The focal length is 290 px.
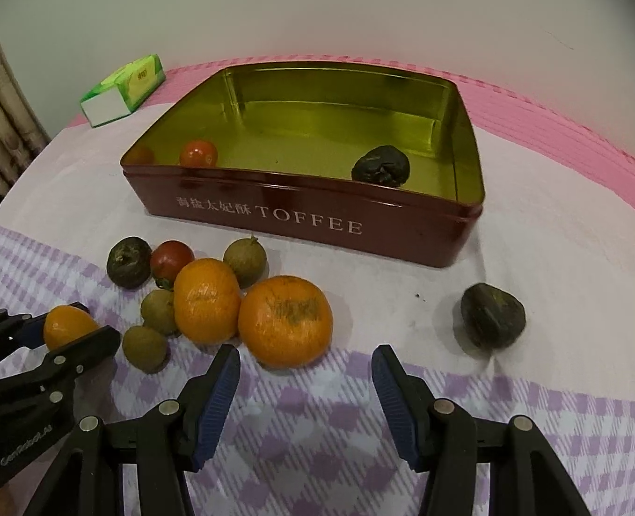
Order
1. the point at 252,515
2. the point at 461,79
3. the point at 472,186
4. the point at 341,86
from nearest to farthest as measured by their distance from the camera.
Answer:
the point at 252,515 < the point at 472,186 < the point at 341,86 < the point at 461,79

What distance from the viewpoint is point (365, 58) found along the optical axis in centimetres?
35.0

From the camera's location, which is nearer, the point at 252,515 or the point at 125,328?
the point at 252,515

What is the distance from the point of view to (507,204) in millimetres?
183

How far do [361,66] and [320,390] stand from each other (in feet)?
0.869

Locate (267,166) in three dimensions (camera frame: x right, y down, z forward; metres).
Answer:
(-0.039, -0.073, 0.217)

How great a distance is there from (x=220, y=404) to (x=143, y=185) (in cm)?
15.8

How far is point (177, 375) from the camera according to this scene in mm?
131

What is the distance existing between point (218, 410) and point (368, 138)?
228 millimetres

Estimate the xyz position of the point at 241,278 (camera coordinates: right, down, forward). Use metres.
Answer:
(-0.040, 0.010, 0.146)

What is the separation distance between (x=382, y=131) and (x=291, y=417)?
232mm

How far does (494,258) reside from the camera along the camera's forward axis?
0.157 meters

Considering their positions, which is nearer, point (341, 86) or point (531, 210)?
point (531, 210)

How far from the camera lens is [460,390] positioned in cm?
11.9

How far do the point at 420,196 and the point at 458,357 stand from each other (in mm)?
82

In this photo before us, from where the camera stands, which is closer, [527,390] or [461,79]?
[527,390]

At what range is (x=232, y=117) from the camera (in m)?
0.272

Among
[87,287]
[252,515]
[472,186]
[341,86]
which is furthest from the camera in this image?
[341,86]

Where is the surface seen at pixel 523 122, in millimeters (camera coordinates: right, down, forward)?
(254, -171, 258)

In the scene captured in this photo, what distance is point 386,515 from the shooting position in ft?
0.289

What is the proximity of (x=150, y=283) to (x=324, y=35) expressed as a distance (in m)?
0.410

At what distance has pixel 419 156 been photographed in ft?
0.705

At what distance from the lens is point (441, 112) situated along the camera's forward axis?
0.758 feet
